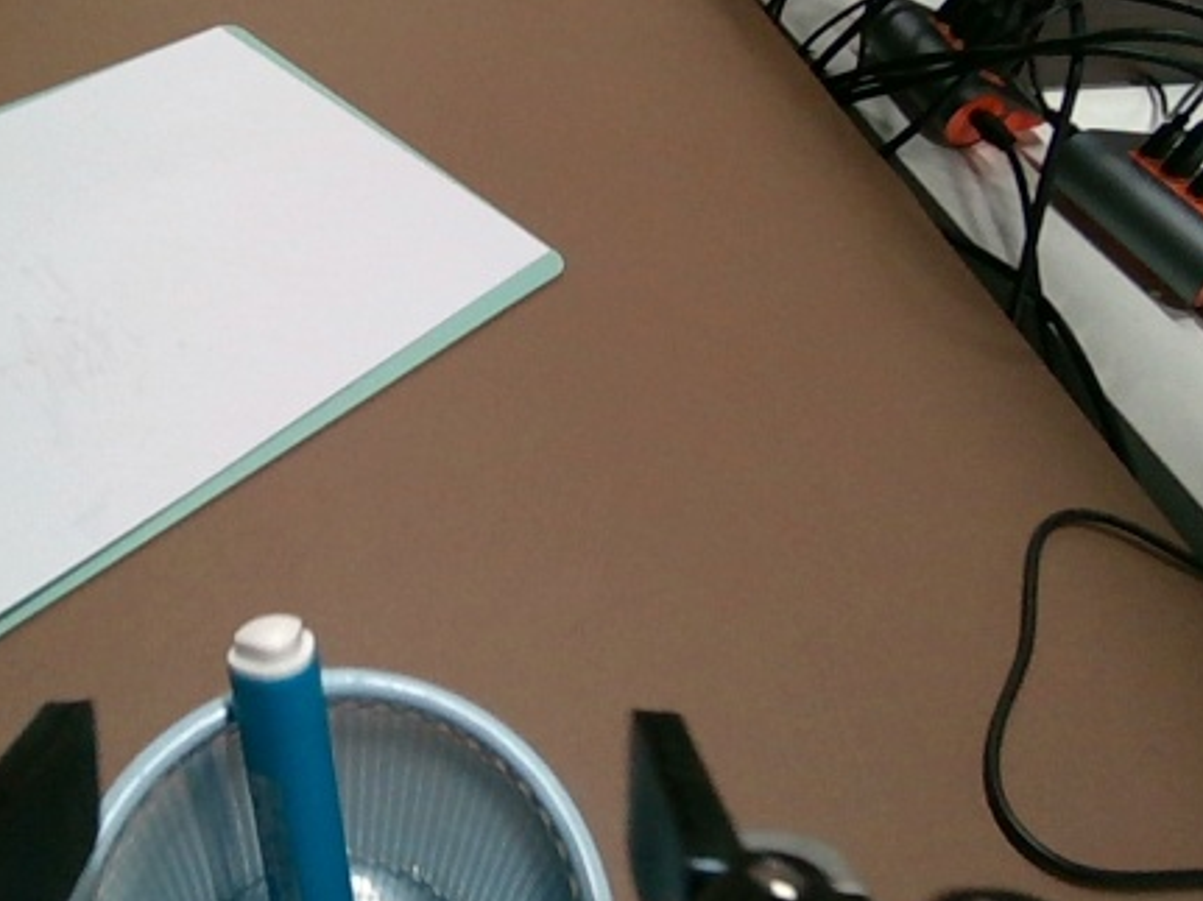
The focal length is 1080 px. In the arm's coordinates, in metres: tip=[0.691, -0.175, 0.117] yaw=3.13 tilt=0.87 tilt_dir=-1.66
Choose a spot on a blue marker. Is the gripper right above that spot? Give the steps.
Blue marker: at (277, 673)
Spot straight below the gripper: (362, 830)
Error right in the picture ≈ -0.016 m
Error up in the picture ≈ 0.014 m
Picture right, in the arm's axes = (cos(yaw), sin(yaw)) = (cos(3.13), sin(3.13)) = (-1.000, 0.012)
Picture up, in the arm's axes = (-sin(yaw), cos(yaw)) = (-0.012, -1.000)
Move = error right × picture right + error up × picture up = -0.016 × (-1.000, 0.012) + 0.014 × (-0.012, -1.000) = (0.016, -0.014) m
Target = tip + move = (0.691, -0.175) + (0.016, -0.014) = (0.707, -0.189) m
Length of the move = √(0.016² + (-0.014)²) = 0.021 m
Lined up (within 0.02 m)? 0.021 ≥ 0.02, so no
